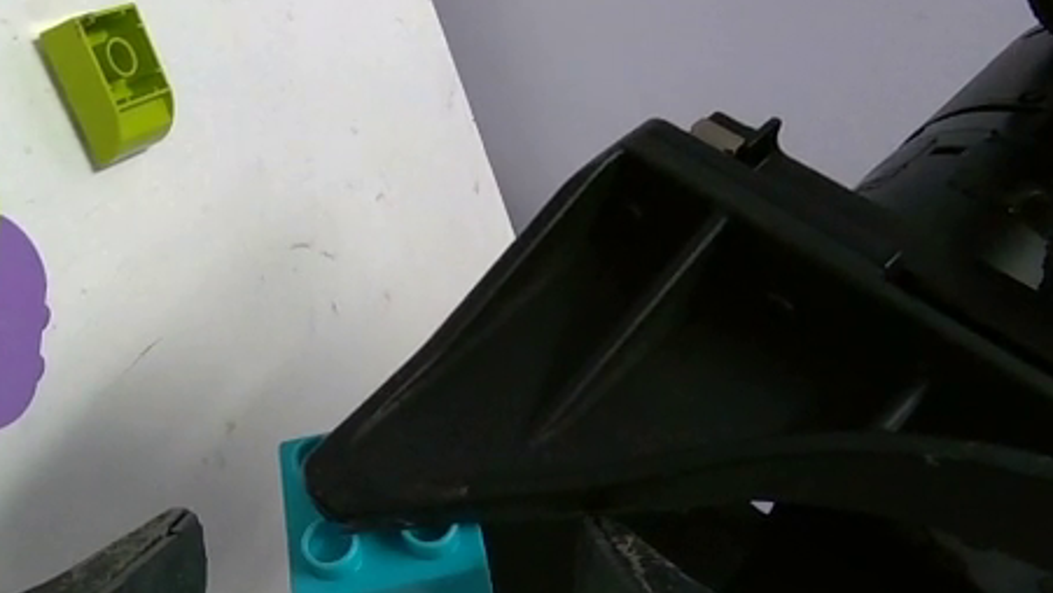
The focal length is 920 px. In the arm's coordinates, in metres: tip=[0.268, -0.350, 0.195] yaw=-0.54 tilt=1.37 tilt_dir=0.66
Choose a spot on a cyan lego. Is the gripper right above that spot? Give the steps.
Cyan lego: at (360, 584)
Going straight down, the gripper lands at: (386, 531)
Offset right in the image ~ -0.004 m
Offset up in the image ~ -0.009 m
Image right, in the arm's axes = (cos(yaw), sin(yaw)) = (cos(-0.54), sin(-0.54)) = (0.858, -0.514)
Image up, in the arm's axes = (-sin(yaw), cos(yaw)) = (0.514, 0.858)
Move = offset right * image right + offset up * image up = -0.004 * (0.858, -0.514) + (-0.009) * (0.514, 0.858) = (-0.008, -0.006) m
New position = tip + move = (0.268, -0.350) + (-0.008, -0.006) = (0.260, -0.356) m
Distance to move = sqrt((-0.008)**2 + (-0.006)**2) = 0.010 m
Lined up (within 0.02 m)? 0.010 < 0.02, so yes
